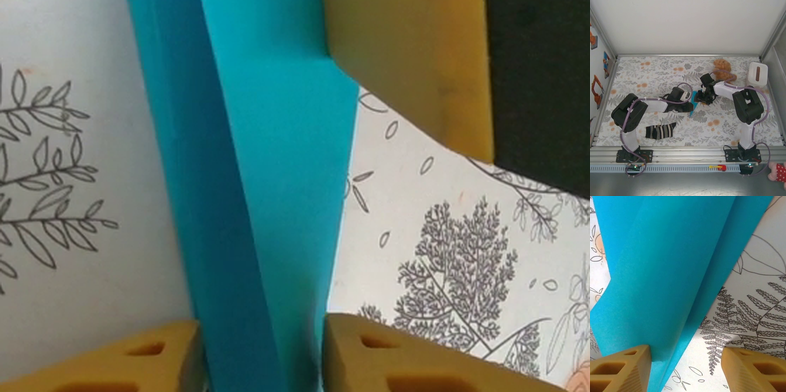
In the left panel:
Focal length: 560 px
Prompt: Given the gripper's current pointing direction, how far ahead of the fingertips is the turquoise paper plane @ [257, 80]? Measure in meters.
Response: 0.011 m

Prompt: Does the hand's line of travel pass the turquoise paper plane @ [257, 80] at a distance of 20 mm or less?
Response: no

